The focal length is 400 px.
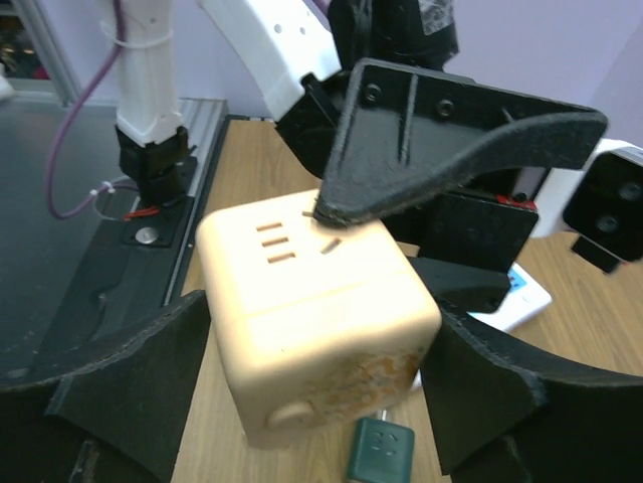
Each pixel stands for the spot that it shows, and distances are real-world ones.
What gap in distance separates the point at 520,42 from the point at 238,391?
0.833 m

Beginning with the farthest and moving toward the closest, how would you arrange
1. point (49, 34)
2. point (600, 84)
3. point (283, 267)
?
point (600, 84) > point (49, 34) > point (283, 267)

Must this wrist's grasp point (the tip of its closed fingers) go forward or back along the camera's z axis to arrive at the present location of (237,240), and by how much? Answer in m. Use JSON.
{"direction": "back", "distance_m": 0.038}

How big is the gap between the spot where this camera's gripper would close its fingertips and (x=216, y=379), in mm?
352

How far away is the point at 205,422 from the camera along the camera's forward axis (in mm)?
423

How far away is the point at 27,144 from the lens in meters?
0.694

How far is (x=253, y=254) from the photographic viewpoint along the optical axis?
0.108 meters

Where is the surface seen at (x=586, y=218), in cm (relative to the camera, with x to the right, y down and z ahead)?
(13.2, -1.3, 19.7)

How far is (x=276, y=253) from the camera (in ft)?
0.358

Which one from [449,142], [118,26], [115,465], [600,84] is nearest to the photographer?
[115,465]

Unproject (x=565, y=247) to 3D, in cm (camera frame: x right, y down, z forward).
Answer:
(37.7, 0.5, 61.4)

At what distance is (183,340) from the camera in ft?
0.398

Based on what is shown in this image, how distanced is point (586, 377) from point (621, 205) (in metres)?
0.159

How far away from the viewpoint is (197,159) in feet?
2.239

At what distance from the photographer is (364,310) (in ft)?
0.326

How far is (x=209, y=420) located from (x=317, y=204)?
389 millimetres

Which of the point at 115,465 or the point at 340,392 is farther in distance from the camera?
the point at 340,392

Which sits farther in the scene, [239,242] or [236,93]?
[236,93]

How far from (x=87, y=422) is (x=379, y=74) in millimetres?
143

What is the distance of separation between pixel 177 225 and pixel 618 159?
21.10 inches

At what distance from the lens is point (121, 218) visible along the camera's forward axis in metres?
0.593

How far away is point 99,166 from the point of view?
0.664 metres

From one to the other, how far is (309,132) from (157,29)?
23.0cm

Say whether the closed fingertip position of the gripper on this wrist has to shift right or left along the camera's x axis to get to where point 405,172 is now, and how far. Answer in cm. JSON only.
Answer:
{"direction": "right", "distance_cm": 3.2}

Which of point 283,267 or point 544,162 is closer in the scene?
point 283,267

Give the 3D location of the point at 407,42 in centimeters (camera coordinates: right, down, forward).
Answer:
(4.6, -11.0, 21.6)

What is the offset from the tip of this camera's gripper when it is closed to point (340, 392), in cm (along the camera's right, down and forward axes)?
(1.0, 2.2, -3.9)
